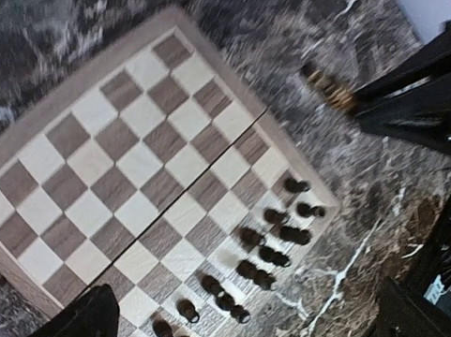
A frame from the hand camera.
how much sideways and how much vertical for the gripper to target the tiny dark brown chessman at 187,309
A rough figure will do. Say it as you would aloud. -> Left by five centimetres / down by sixteen centimetres
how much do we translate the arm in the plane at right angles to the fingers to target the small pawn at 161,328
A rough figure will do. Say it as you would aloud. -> Left by seven centimetres / down by seventeen centimetres
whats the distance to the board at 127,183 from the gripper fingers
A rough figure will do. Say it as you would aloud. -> Nineteen centimetres
